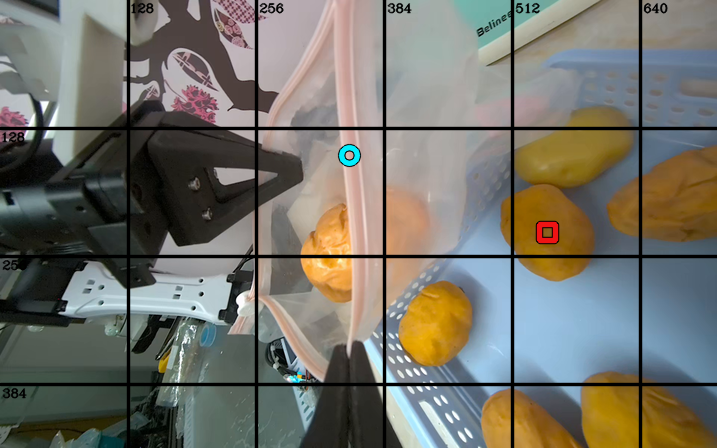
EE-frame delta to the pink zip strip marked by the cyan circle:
0.0 inches left, then 2.6 inches up, then 1.0 inches forward
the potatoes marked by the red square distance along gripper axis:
5.1 inches
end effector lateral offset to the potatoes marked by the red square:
6.8 inches right
